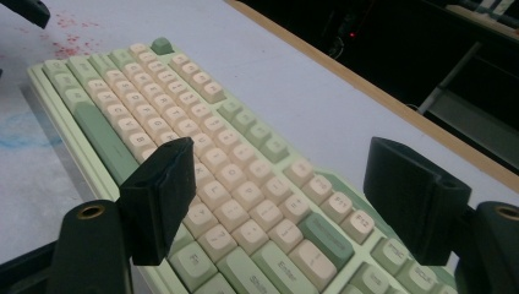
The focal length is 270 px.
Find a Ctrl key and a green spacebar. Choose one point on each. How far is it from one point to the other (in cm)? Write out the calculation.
Ctrl key: pixel (244, 275), depth ≈ 14.6 cm
Green spacebar: pixel (114, 154), depth ≈ 18.2 cm
Difference across the image ≈ 11.2 cm
Depth difference = 18.2 - 14.6 = 3.6 cm
Straight-line distance = √(difference across the image² + depth difference²) = √(11.2² + 3.6²) = 11.8 cm
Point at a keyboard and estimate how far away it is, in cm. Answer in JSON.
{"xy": [283, 233], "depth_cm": 17.0}
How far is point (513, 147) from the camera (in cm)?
127.3
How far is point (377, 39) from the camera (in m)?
1.626
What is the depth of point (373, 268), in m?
0.162
